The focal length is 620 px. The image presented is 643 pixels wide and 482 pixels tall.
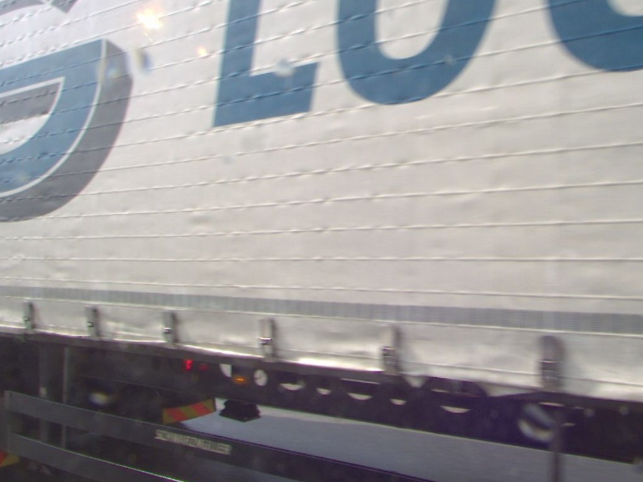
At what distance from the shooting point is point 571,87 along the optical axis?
5.64ft

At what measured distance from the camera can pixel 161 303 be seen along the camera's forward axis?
8.76 feet

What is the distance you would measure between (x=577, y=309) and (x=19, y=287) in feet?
9.76

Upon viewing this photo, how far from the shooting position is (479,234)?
1.88 m

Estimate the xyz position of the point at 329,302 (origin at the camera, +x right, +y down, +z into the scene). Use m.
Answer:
(0.03, 0.20, 2.12)

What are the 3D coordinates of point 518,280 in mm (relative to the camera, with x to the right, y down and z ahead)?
(563, 108, 1725)

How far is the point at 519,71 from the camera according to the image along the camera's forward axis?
1813 millimetres

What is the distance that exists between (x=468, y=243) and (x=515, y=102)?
1.41 ft

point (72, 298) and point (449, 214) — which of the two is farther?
point (72, 298)

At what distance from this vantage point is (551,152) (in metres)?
1.74

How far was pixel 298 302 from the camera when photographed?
2.19 m

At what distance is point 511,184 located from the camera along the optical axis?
1807 millimetres

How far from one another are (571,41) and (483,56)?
0.86 feet

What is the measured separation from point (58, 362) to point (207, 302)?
290 cm

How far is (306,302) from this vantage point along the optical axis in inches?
85.2

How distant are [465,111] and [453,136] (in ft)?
0.27

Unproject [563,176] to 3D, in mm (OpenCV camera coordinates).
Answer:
(679, -174, 1687)

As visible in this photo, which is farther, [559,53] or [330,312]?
[330,312]

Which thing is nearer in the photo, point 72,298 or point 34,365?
point 72,298

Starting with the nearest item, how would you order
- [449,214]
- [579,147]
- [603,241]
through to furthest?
1. [603,241]
2. [579,147]
3. [449,214]

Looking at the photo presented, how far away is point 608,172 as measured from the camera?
1.55m

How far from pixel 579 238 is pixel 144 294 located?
189cm

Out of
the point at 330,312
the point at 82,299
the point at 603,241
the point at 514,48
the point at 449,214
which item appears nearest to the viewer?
the point at 603,241
